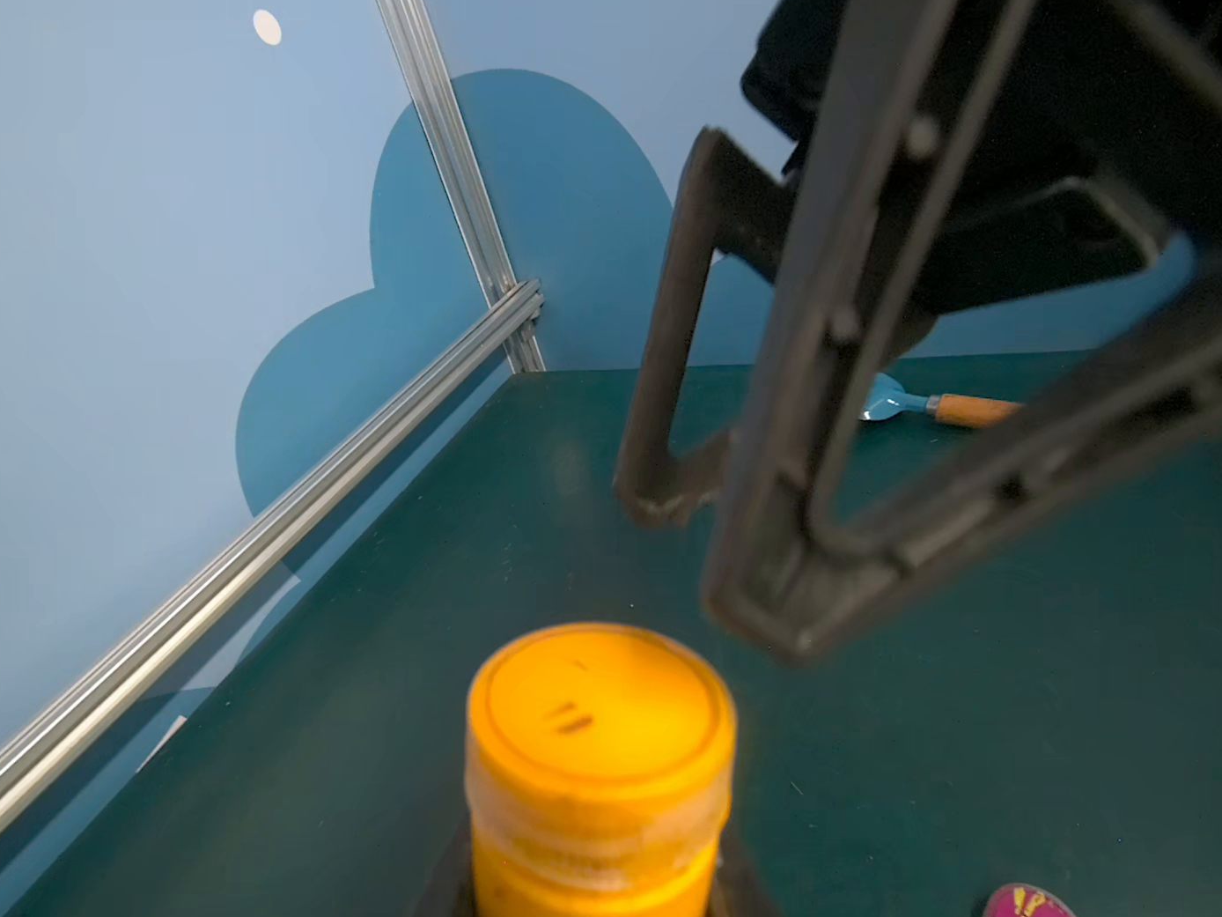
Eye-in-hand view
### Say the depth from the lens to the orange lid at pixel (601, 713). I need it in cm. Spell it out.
seven centimetres

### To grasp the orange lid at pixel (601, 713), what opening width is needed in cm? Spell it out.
three centimetres

